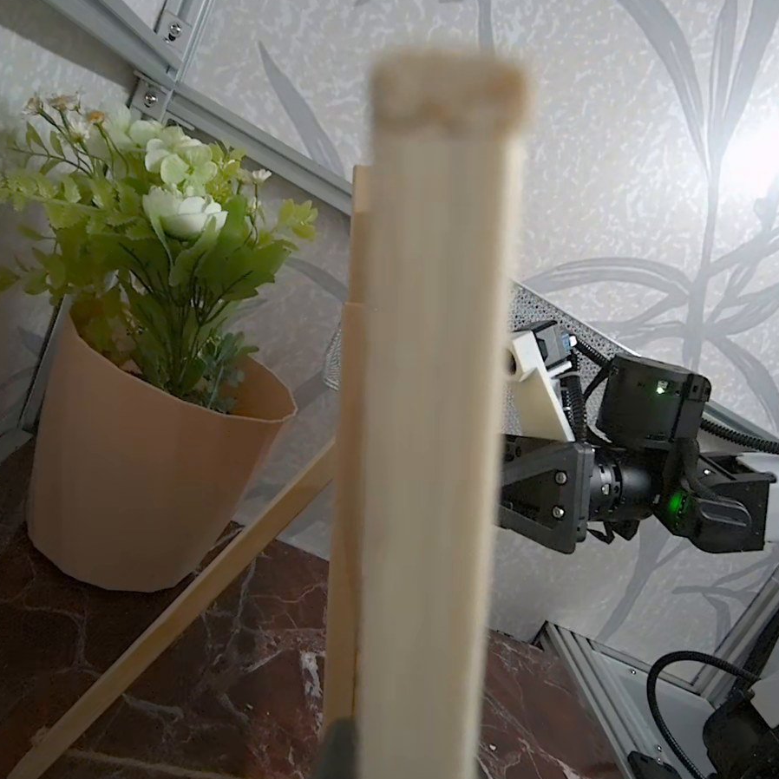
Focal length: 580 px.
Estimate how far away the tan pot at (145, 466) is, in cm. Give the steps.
Physical size ≈ 16.7 cm
Edge pixels: (34, 452), (249, 484)
Size in pixels = √((249 − 34)² + (484 − 452)²) = 217 px
Distance from the camera = focal length × physical size ÷ size in pixels = 580 × 16.7 ÷ 217 = 44.6 cm
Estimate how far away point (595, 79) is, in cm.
65.7
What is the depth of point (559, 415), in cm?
41.9
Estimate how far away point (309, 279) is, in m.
0.69
